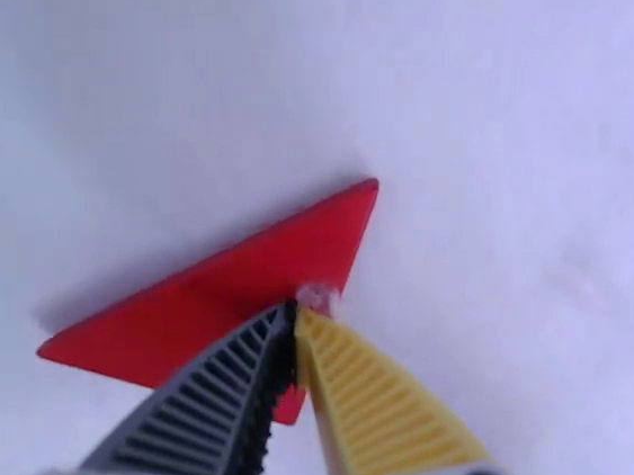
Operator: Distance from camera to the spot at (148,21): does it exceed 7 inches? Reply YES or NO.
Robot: NO
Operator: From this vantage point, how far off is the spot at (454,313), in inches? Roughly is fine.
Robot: Approximately 5 inches
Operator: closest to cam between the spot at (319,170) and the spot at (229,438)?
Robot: The spot at (229,438)
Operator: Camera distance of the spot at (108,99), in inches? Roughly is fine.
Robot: Approximately 4 inches
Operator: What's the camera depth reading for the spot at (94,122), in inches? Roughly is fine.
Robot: Approximately 5 inches
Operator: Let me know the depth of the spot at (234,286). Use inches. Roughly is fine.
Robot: Approximately 5 inches
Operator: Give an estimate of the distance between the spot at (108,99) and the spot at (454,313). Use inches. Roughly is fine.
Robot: Approximately 4 inches
